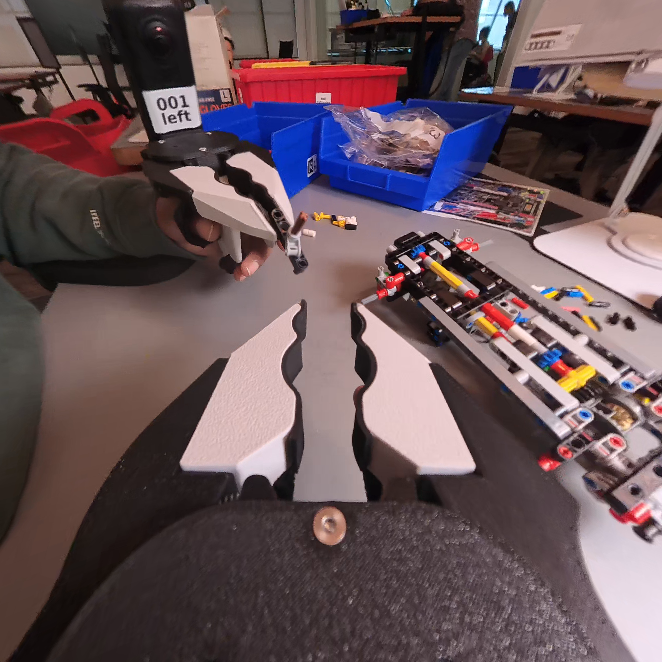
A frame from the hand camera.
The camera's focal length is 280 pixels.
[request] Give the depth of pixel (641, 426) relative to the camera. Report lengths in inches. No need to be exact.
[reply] Roughly 6 in.
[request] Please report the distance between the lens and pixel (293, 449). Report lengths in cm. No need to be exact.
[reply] The depth is 7 cm.
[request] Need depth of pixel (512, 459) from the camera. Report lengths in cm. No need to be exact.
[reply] Maybe 6 cm.
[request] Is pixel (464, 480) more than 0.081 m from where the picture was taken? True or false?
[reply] false
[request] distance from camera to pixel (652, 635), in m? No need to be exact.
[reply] 0.12 m or so.
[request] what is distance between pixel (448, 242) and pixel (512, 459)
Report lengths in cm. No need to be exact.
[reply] About 22 cm.
